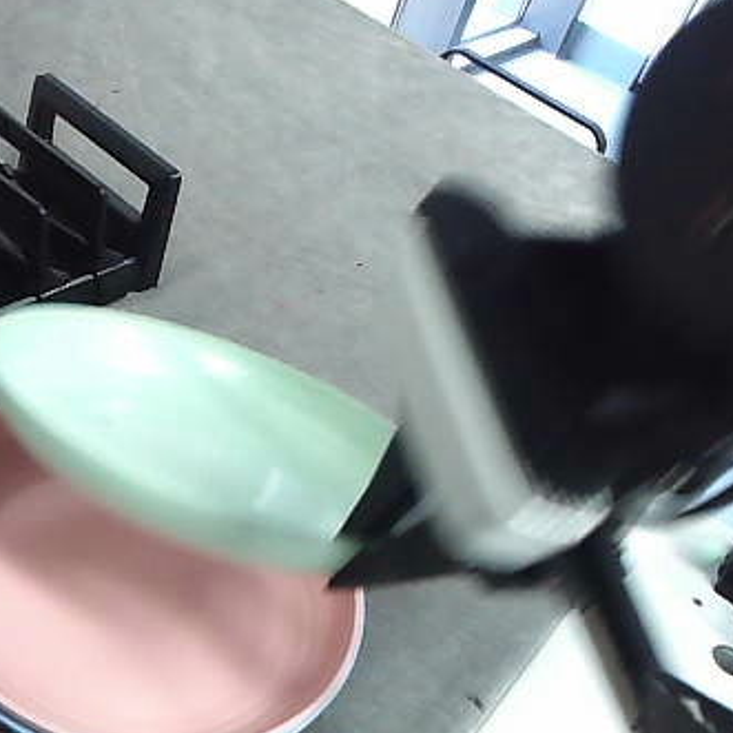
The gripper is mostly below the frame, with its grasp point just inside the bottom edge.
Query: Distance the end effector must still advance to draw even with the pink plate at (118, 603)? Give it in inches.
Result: 11.6 in
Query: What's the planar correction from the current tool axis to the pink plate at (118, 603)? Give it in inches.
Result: left by 2.6 in and down by 5.6 in
